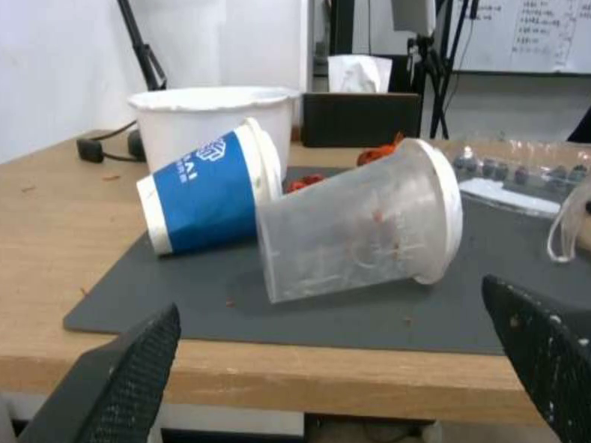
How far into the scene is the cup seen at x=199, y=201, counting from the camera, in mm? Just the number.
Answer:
329
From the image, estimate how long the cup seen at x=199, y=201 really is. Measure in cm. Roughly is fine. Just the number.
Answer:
13
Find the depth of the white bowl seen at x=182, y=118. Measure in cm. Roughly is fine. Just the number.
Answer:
41
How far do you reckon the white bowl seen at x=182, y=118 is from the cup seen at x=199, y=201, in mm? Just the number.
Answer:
120
